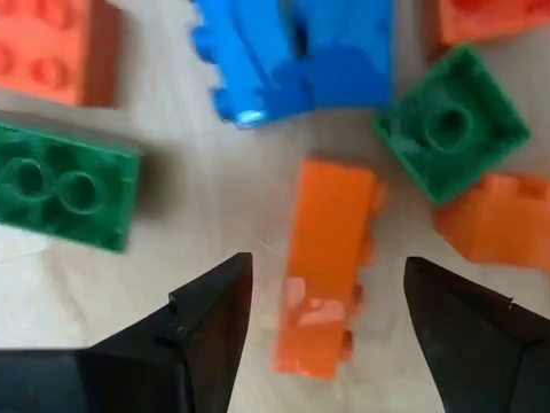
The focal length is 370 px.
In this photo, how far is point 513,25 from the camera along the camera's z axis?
0.294 ft

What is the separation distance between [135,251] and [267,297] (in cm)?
5.2

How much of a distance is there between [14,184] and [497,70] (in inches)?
6.01

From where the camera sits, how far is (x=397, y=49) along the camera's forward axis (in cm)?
11.4

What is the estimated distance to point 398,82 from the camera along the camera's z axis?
0.12m

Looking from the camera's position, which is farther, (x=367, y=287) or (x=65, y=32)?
(x=367, y=287)

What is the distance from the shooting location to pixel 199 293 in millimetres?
80

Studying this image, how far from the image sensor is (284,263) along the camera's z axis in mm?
136

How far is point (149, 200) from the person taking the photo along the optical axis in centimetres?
13.5

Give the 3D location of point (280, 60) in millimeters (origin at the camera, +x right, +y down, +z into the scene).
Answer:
(1, -35, 90)

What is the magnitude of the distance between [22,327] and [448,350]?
161mm

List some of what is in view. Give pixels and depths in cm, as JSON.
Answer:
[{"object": "orange block", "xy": [324, 281], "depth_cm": 10.2}]

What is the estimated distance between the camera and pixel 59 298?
150 millimetres

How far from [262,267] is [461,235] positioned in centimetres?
6.9

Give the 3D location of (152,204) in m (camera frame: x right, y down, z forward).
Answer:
(-0.043, -0.001, 0.136)

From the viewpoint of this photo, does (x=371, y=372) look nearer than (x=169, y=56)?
No

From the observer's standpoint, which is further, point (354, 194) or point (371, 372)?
point (371, 372)

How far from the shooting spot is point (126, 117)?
12.9 centimetres
